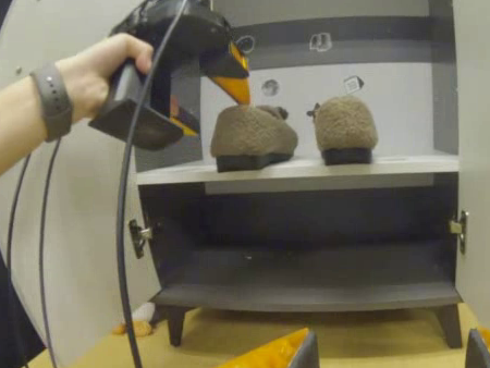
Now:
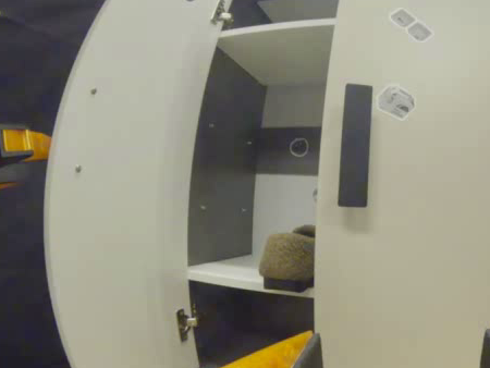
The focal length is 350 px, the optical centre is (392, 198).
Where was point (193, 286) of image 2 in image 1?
[143, 192]
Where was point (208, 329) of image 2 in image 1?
[165, 242]
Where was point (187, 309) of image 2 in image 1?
[140, 220]
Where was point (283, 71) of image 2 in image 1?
out of view
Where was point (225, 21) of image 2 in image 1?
out of view
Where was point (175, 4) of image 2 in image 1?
out of view
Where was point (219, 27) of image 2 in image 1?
out of view
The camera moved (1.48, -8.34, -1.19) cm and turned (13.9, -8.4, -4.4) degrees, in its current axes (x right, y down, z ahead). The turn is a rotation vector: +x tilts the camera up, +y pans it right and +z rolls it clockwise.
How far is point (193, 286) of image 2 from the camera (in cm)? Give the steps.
In image 1: (143, 192)
Lens distortion: too large to triangulate
Estimated depth ~ 47.4 cm
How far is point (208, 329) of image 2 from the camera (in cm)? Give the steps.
In image 1: (165, 242)
Lens distortion: too large to triangulate
Estimated depth ~ 49.5 cm
